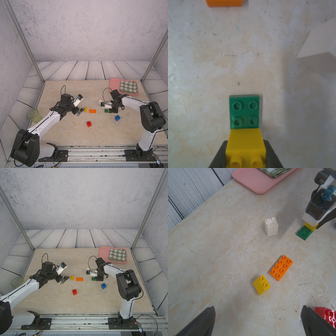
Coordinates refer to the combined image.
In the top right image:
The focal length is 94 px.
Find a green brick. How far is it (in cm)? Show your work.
Pixel: (244, 111)
Edges: (244, 95), (245, 128)
Apparent size = sqrt((245 - 244)**2 + (128 - 95)**2) = 33 px
True size ~ 3.2 cm
Depth = focal length * true size / apparent size = 94 * 3.2 / 33 = 9.1 cm
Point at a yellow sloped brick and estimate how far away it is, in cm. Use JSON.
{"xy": [245, 144], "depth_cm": 7.7}
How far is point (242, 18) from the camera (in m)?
0.090
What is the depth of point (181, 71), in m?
0.092
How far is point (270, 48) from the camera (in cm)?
9.8
